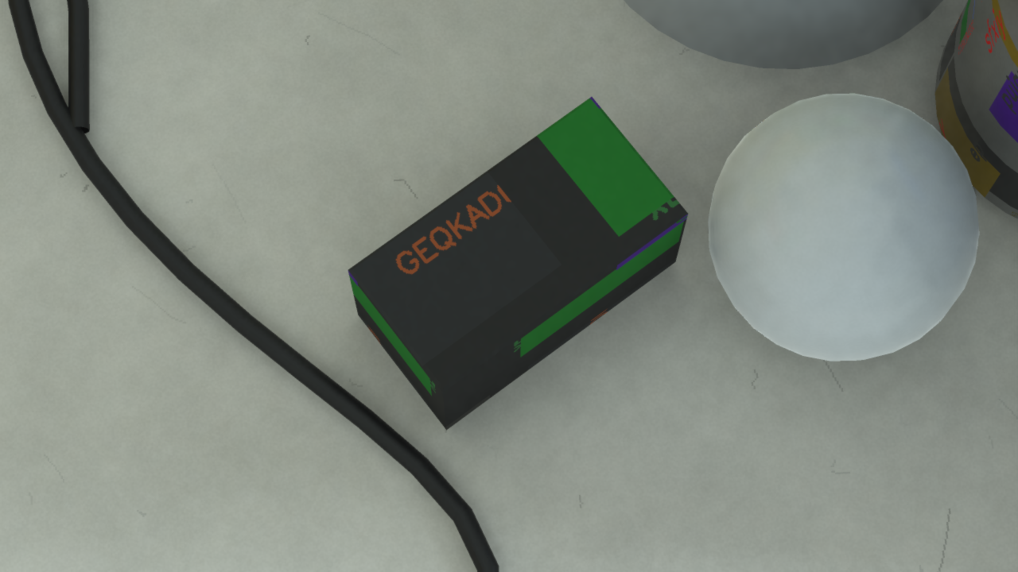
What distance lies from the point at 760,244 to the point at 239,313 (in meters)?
0.139

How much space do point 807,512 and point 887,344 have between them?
0.177 ft

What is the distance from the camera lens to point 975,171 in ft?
1.876

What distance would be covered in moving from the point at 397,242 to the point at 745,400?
0.102m

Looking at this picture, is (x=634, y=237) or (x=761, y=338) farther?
(x=761, y=338)

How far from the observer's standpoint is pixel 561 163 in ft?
1.781

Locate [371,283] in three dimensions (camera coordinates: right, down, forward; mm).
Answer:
(-33, -1, 534)

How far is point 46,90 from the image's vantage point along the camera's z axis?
587mm

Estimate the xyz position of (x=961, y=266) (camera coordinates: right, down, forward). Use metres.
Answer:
(0.109, -0.005, 0.529)

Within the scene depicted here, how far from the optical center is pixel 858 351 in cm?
53.4

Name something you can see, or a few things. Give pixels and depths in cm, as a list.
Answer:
- box [518,262]: 53.5 cm

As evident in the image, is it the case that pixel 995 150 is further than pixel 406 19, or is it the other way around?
pixel 406 19

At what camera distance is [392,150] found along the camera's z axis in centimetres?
58.8

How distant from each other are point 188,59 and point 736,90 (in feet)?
0.487

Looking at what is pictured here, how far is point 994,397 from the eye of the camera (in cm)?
56.9

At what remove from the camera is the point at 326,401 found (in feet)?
1.853

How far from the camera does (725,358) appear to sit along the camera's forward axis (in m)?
0.572
